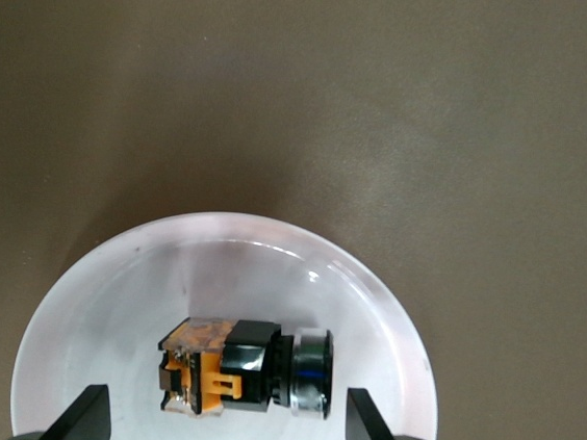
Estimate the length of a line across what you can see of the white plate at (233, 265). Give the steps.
Physical size ≈ 17.5 cm
Opposite edges: (18, 356), (426, 356)
Size in the image = 426 − 18 = 408 px
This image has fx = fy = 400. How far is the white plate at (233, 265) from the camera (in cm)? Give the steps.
Distance = focal length × physical size ÷ size in the image = 400 × 17.5 ÷ 408 = 17.2 cm
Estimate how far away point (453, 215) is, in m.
0.177
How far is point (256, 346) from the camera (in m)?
0.153
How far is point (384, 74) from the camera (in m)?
0.168
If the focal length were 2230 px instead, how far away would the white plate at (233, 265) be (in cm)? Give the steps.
Distance = focal length × physical size ÷ size in the image = 2230 × 17.5 ÷ 408 = 95.6 cm
